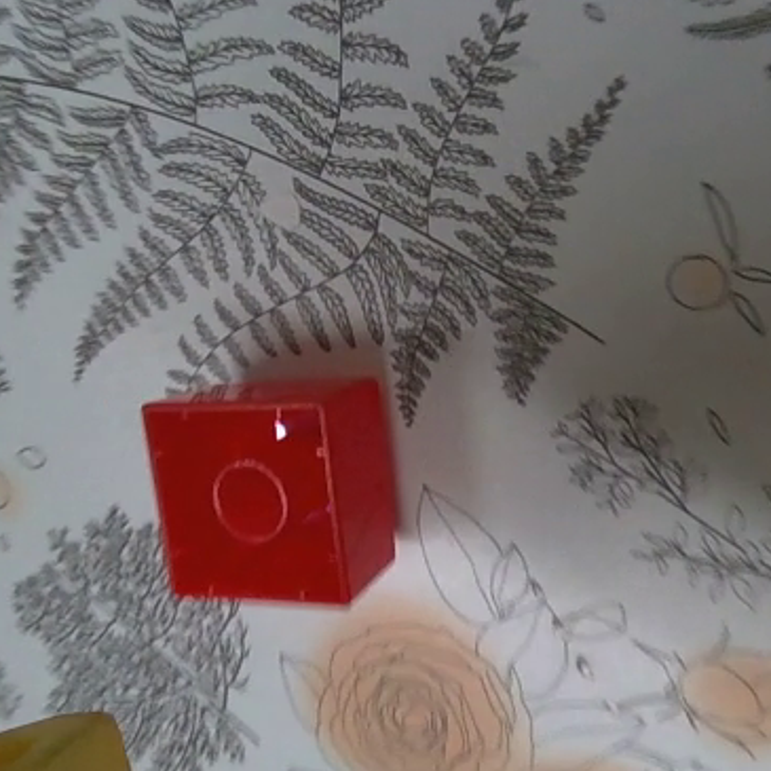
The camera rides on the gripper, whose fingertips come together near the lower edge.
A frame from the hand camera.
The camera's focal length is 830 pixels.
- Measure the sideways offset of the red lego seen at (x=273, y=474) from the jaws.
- 27 mm to the left
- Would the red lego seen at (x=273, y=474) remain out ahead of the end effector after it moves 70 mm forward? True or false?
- False
